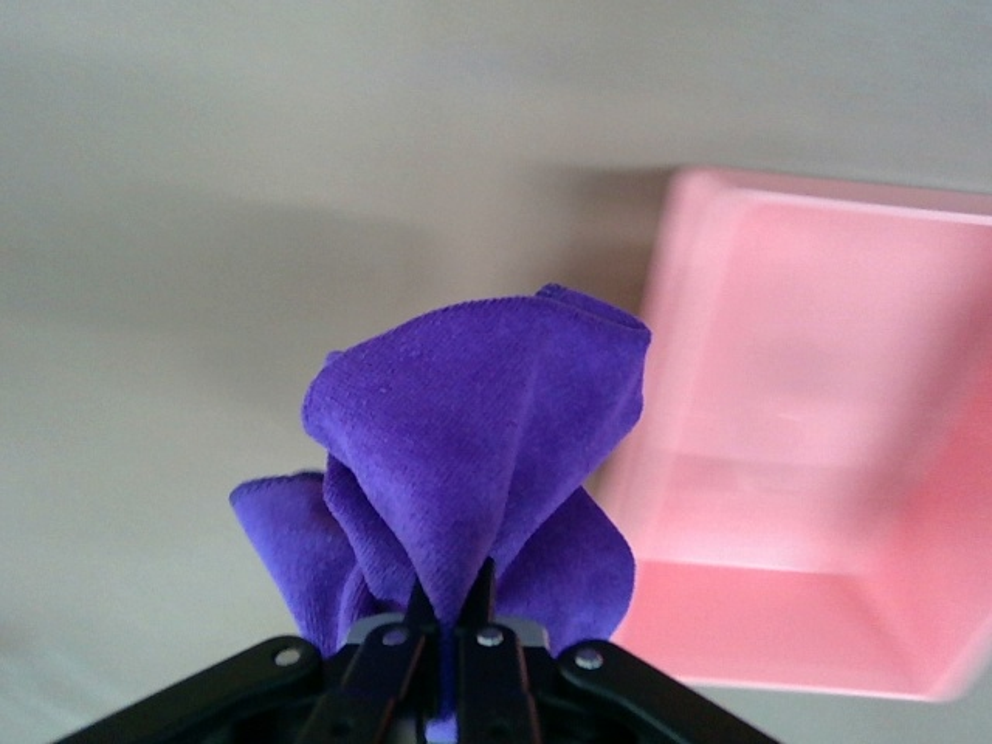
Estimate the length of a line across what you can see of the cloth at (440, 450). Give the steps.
Real span ~ 7.9 cm
Edges: (437, 310), (445, 623)
Span in the image = sqrt((445 - 437)**2 + (623 - 310)**2) = 313 px
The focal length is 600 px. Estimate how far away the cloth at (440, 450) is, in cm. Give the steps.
Distance = focal length * real span / span in the image = 600 * 7.9 / 313 = 15.1 cm
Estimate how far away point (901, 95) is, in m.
0.309
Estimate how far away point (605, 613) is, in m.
0.177
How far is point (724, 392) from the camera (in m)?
0.395
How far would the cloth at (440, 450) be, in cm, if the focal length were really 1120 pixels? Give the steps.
Distance = focal length * real span / span in the image = 1120 * 7.9 / 313 = 28.3 cm
